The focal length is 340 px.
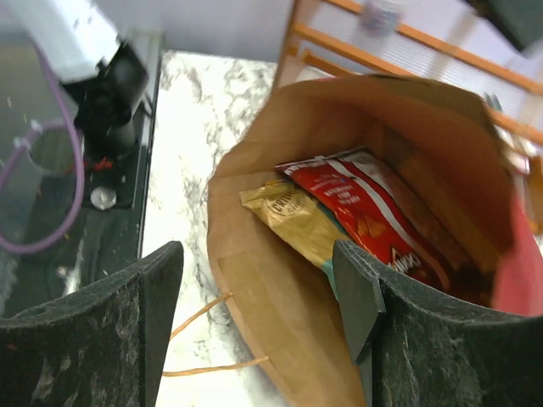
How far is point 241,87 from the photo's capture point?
594mm

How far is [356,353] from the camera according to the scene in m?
0.11

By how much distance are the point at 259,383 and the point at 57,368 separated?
33.0cm

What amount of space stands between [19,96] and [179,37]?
29.3cm

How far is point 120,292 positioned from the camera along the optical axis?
8.7cm

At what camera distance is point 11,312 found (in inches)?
13.13

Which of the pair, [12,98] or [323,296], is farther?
[12,98]

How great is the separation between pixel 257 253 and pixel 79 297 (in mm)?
304

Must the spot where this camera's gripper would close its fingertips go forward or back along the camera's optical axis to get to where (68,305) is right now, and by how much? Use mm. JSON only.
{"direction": "back", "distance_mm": 72}

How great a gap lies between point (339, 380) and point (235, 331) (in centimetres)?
12.3

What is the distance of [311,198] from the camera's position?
1.242 feet

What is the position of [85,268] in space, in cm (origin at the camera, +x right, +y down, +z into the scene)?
(-21.1, 7.1, 37.2)

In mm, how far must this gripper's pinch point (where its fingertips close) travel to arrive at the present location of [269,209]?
217

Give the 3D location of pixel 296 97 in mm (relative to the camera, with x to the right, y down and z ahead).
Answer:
(21, -98, 305)

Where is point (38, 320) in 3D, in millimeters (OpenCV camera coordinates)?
(-46, 23, 65)

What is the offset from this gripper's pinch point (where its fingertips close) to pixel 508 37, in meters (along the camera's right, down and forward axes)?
(0.130, -0.106, 0.023)

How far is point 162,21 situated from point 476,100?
1.943 feet

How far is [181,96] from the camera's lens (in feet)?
1.81

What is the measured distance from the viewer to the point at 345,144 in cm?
46.8

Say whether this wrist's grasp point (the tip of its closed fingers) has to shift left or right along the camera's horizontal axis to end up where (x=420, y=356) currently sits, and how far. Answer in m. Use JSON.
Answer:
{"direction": "right", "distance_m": 0.036}

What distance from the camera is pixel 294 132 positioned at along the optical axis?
356 mm

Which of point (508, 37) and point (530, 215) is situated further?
point (530, 215)

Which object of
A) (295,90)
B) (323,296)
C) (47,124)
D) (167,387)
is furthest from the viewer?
(47,124)

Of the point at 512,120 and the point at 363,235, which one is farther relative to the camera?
the point at 512,120

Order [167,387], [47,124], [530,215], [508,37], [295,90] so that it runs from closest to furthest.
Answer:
[508,37] < [295,90] < [167,387] < [47,124] < [530,215]

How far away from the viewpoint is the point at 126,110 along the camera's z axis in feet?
1.23

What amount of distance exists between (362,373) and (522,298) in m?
0.13
